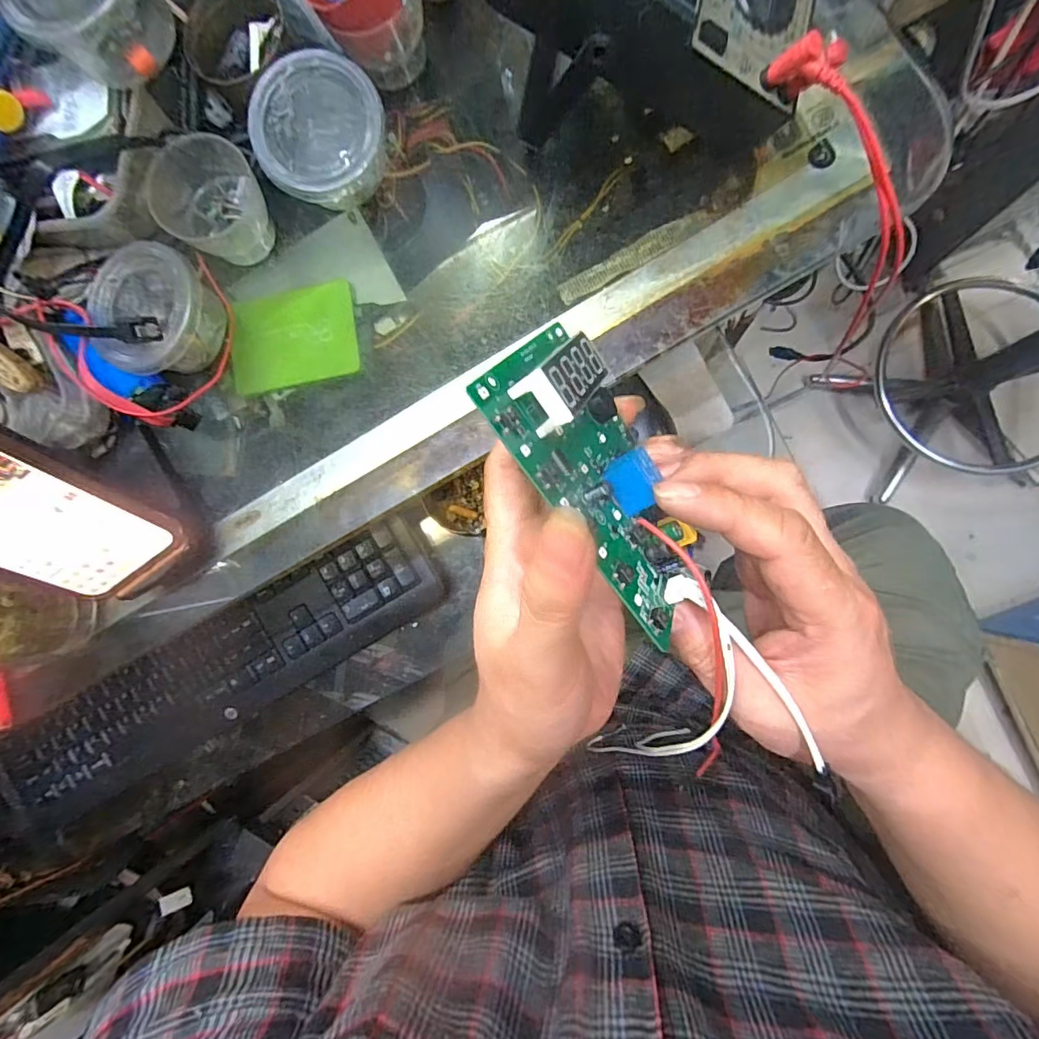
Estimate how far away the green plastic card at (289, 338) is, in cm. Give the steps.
Edges: (231, 353), (356, 324)
Physical size ≈ 9.3 cm
Apparent size = sqrt((356 - 231)^2 + (353 - 324)^2) = 128 px
Focal length ≈ 510 px
Depth = focal length * physical size / apparent size = 510 * 9.3 / 128 = 37.1 cm
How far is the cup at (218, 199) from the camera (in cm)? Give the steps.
Edges: (209, 133), (209, 256)
Physical size ≈ 7.8 cm
Apparent size = 256 - 133 = 123 px
Depth = focal length * physical size / apparent size = 510 * 7.8 / 123 = 32.3 cm
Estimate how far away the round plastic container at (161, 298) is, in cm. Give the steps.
Edges: (86, 307), (223, 307)
Physical size ≈ 8.8 cm
Apparent size = 223 - 86 = 137 px
Depth = focal length * physical size / apparent size = 510 * 8.8 / 137 = 32.8 cm
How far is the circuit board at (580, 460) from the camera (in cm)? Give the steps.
Edges: (476, 378), (670, 645)
Physical size ≈ 12.5 cm
Apparent size = sqrt((670 - 476)^2 + (645 - 378)^2) = 330 px
Depth = focal length * physical size / apparent size = 510 * 12.5 / 330 = 19.3 cm
